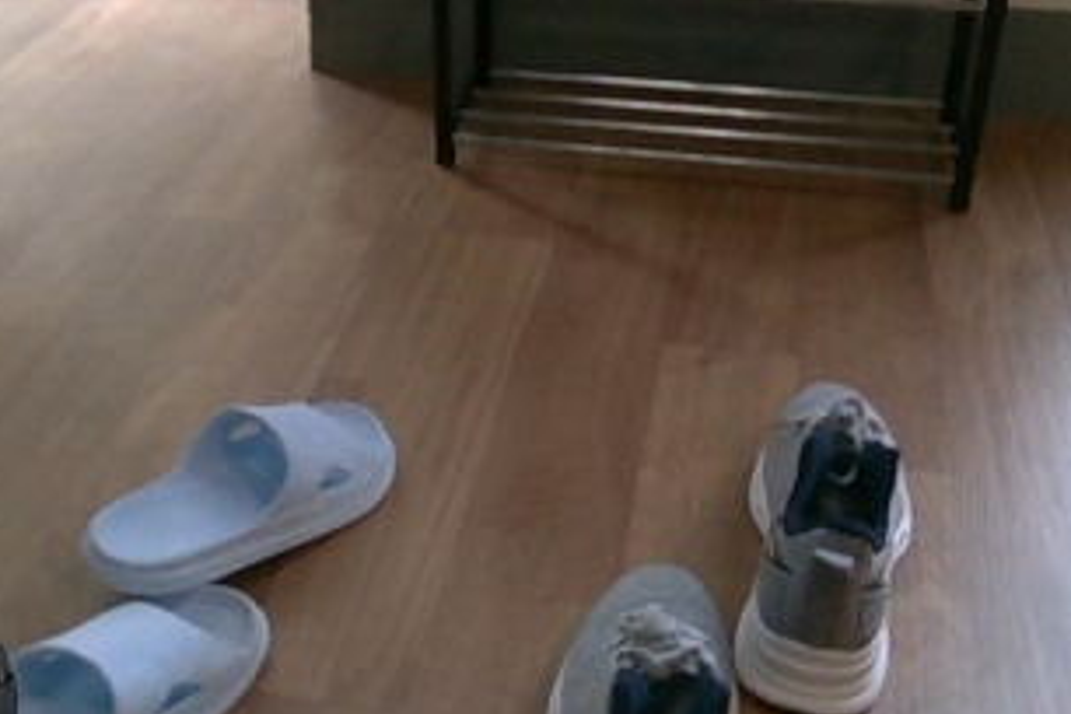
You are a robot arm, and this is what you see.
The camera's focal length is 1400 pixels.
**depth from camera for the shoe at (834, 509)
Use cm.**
73.3 cm.

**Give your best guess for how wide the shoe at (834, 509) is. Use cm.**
6.8 cm.

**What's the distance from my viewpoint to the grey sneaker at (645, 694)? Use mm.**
577 mm.

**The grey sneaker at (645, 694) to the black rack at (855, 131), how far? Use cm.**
98.2 cm.

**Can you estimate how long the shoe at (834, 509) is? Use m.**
0.180 m.

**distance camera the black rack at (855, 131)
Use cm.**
142.5 cm.

